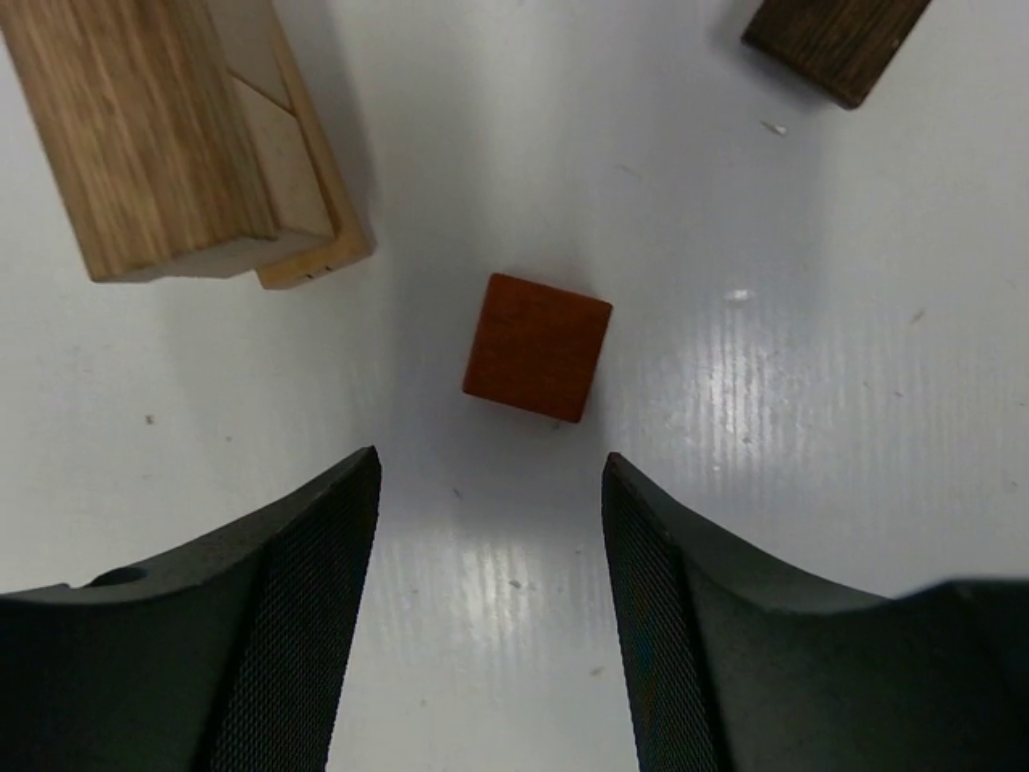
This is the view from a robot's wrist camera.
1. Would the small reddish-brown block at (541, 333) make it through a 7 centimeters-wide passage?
Yes
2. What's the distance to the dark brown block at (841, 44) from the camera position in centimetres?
13 centimeters
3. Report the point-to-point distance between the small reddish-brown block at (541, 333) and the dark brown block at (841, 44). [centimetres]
9 centimeters
